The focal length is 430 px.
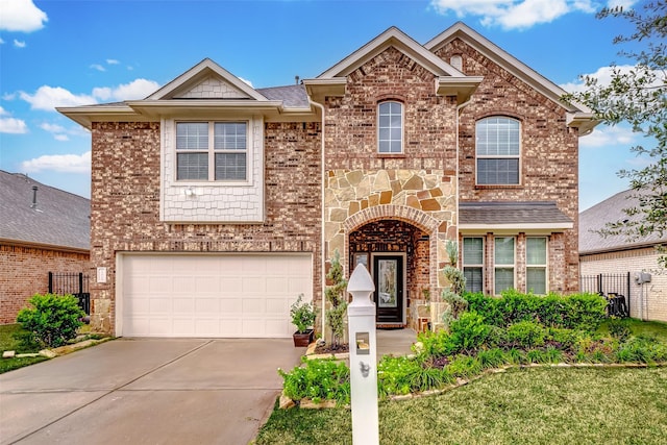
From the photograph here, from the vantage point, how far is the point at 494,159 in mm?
11734

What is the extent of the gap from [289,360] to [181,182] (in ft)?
17.1

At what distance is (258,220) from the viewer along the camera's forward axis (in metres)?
10.8

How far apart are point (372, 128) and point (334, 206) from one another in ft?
6.44

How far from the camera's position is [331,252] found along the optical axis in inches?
372

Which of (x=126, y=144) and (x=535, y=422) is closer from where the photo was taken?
(x=535, y=422)

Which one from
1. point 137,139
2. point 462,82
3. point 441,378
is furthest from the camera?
point 137,139

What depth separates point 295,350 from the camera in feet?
31.2

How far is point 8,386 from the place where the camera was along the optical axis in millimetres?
7074

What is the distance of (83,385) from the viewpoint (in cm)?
704

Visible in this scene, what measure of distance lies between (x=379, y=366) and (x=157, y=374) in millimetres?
3974

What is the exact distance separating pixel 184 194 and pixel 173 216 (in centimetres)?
63

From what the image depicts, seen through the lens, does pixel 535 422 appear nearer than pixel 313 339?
Yes

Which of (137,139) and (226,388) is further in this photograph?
(137,139)

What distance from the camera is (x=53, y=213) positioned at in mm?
18500

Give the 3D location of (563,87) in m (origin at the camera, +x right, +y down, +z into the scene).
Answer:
(6.55, -3.86, 12.33)

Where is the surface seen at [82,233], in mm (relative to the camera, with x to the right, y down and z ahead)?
(-10902, 499, 18812)

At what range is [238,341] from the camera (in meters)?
10.7

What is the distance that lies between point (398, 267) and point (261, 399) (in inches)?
269

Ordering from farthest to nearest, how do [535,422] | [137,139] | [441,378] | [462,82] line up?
1. [137,139]
2. [462,82]
3. [441,378]
4. [535,422]

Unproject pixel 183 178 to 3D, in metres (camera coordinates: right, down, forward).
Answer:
(-3.78, -1.11, 10.93)

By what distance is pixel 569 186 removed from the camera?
38.1 ft

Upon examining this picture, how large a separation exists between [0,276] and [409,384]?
46.0 feet
